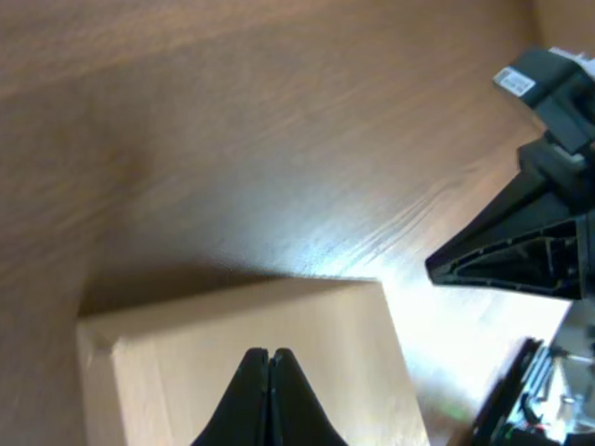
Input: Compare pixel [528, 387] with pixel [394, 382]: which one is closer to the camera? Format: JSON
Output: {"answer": "pixel [394, 382]"}
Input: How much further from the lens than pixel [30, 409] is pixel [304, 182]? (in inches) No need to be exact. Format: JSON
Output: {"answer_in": 6}
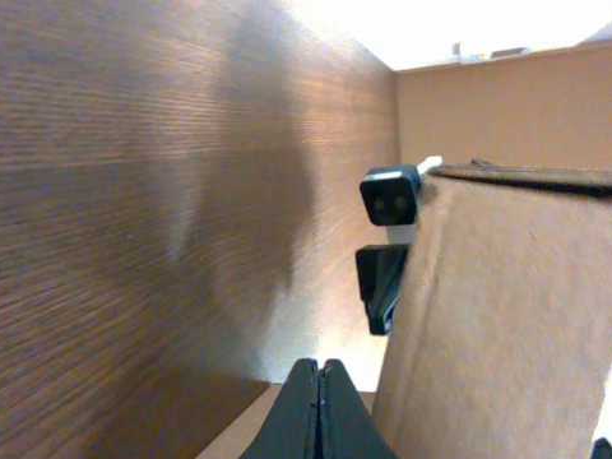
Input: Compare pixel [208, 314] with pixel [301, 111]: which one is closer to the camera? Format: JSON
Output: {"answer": "pixel [208, 314]"}
